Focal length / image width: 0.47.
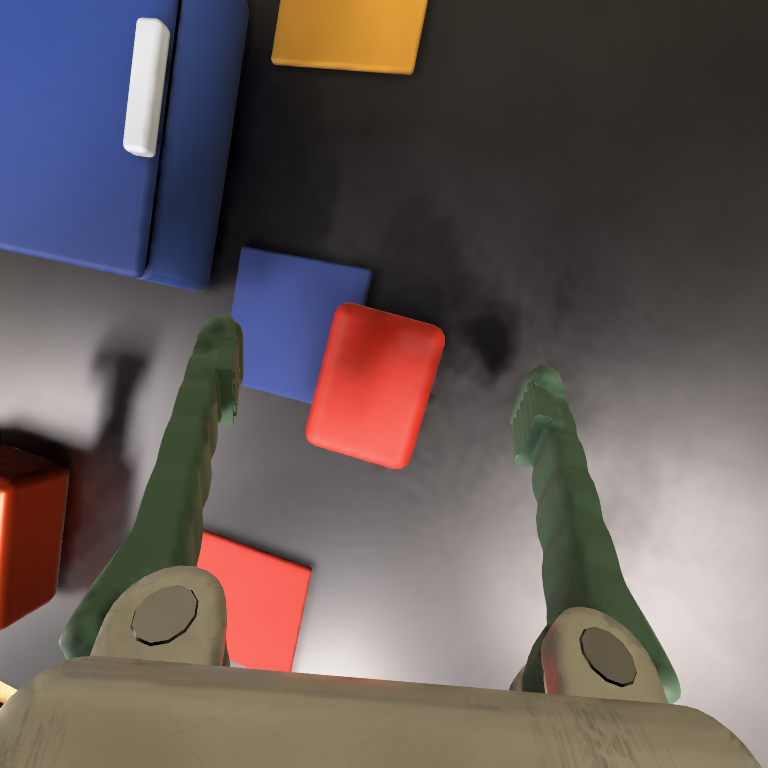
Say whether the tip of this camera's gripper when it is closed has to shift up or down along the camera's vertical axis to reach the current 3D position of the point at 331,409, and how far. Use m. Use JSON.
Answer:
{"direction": "down", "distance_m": 0.019}

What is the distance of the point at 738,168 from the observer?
0.189 metres

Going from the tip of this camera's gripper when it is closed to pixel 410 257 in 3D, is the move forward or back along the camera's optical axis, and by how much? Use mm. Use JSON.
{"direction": "forward", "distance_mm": 52}

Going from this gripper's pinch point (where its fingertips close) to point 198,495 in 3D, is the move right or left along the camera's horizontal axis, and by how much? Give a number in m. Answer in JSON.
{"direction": "left", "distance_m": 0.044}

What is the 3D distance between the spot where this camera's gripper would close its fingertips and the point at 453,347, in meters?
0.067

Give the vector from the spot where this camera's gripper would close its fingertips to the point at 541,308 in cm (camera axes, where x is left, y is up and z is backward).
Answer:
(-8.8, 3.7, -3.8)

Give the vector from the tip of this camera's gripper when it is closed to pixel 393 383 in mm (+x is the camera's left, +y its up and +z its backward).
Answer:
(-5, -6, -19)

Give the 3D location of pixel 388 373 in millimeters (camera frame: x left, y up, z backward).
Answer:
(-2, 5, -195)

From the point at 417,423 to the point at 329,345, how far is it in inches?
2.41

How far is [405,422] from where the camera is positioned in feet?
0.647

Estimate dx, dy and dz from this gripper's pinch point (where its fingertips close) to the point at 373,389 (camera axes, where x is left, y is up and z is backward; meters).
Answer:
(0.006, -0.009, -0.020)

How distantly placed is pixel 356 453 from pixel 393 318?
0.073 meters

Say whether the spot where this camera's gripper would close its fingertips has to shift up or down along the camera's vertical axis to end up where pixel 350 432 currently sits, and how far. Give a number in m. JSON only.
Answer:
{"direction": "down", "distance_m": 0.031}

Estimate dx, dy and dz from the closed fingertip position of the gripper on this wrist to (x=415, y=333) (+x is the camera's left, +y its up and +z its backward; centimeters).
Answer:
(-1.6, 1.9, -1.5)

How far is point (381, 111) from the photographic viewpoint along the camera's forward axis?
0.739 feet

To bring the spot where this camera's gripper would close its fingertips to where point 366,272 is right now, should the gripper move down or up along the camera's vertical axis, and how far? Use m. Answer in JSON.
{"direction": "up", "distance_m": 0.061}

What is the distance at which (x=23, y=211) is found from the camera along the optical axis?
0.214 m

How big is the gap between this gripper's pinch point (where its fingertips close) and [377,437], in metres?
0.041

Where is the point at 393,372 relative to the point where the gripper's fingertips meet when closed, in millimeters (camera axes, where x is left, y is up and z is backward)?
(-5, 0, -18)

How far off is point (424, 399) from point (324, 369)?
0.054 meters
